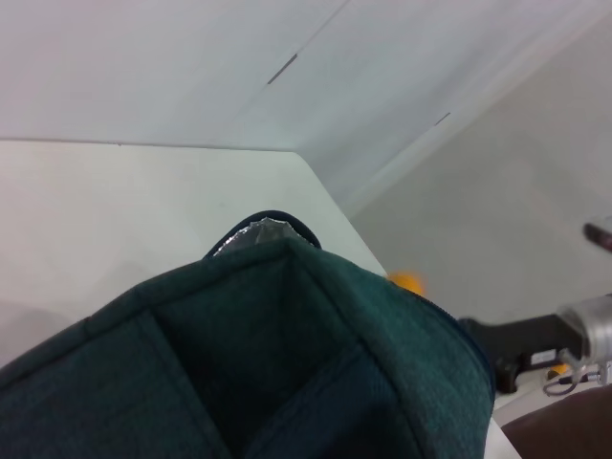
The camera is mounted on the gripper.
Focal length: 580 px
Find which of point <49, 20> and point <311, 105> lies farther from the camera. Point <311, 105>.
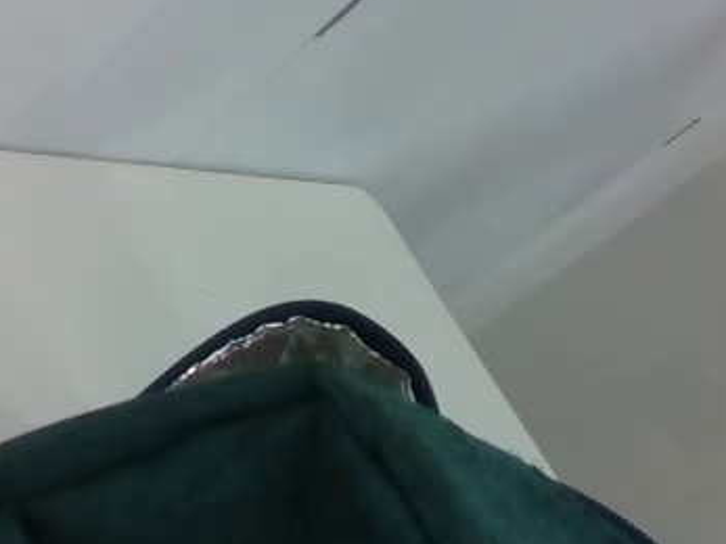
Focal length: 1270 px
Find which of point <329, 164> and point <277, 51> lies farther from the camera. Point <329, 164>.
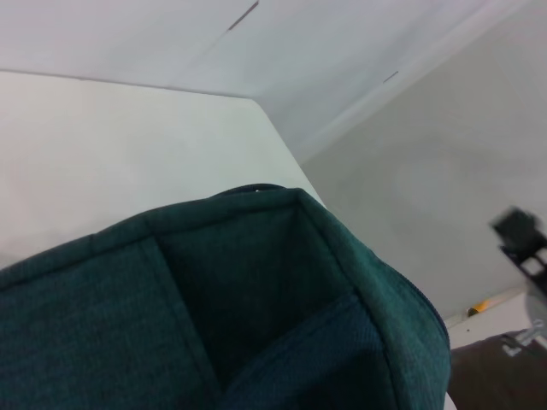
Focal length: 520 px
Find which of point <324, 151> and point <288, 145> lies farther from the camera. Point <324, 151>.
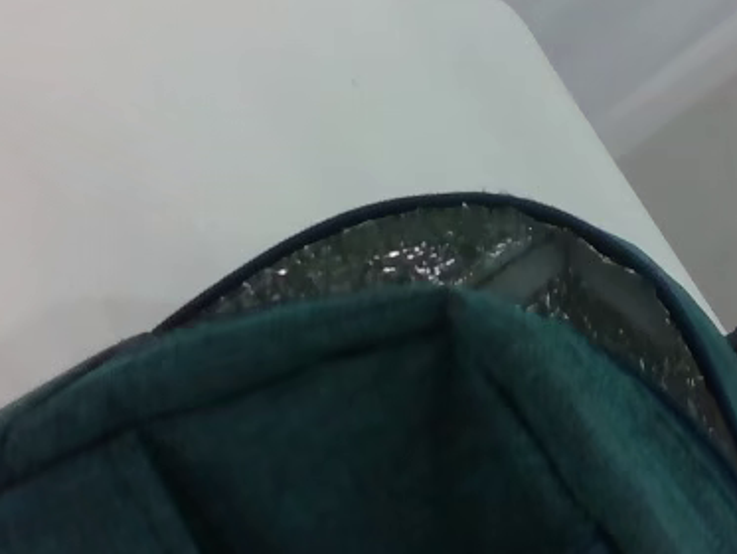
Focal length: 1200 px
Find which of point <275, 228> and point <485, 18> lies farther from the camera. Point <485, 18>.
